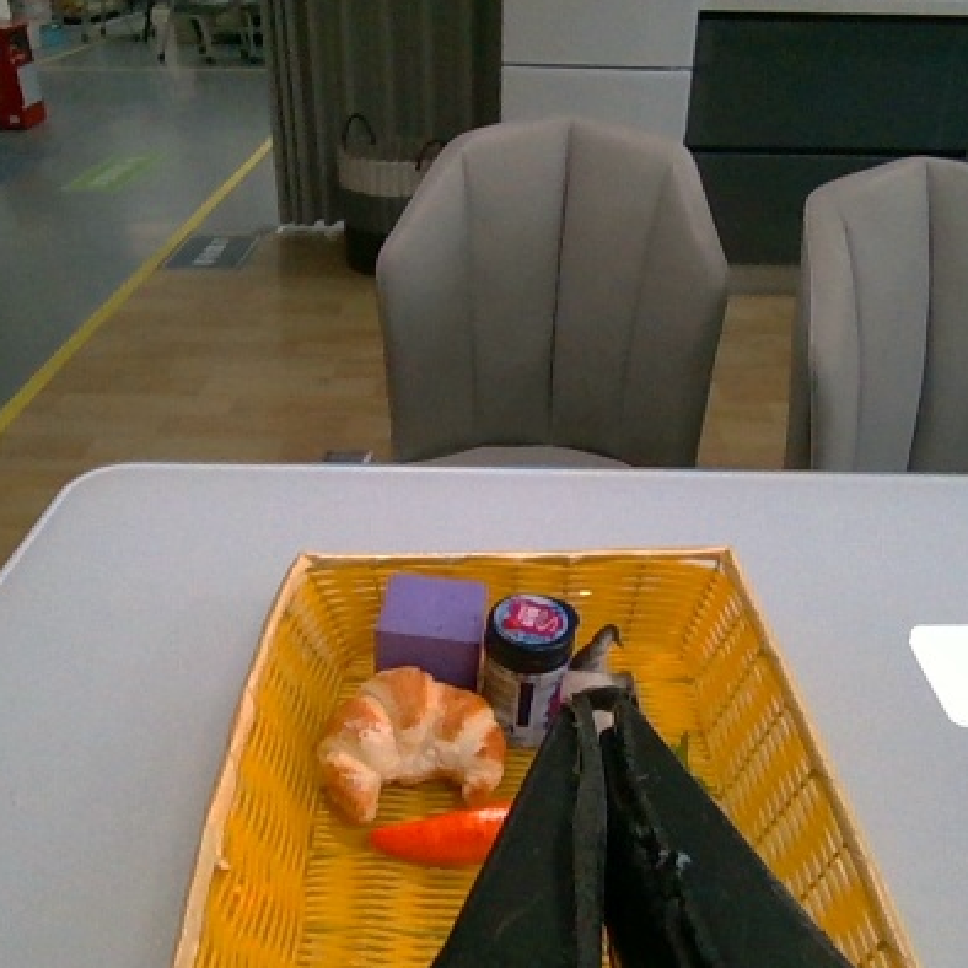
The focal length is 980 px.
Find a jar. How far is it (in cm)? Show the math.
Pixel: (529, 644)
Endpoints: (505, 732), (539, 596)
Size in pixels = sqrt((539 - 505)^2 + (732 - 596)^2) = 140 px
Physical size: about 7.6 cm
Distance from the camera = focal length * physical size / size in pixels = 980 * 7.6 / 140 = 53.2 cm
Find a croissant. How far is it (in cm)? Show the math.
Pixel: (409, 730)
Endpoints: (317, 756), (493, 724)
Size in pixels = sqrt((493 - 317)^2 + (756 - 724)^2) = 179 px
Physical size: about 9.1 cm
Distance from the camera = focal length * physical size / size in pixels = 980 * 9.1 / 179 = 49.8 cm
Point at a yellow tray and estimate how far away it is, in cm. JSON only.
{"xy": [310, 934], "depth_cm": 44.1}
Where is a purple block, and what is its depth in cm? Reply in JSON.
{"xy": [436, 615], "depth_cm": 54.6}
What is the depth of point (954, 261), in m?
1.156
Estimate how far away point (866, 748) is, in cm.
56.7
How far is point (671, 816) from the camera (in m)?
0.080
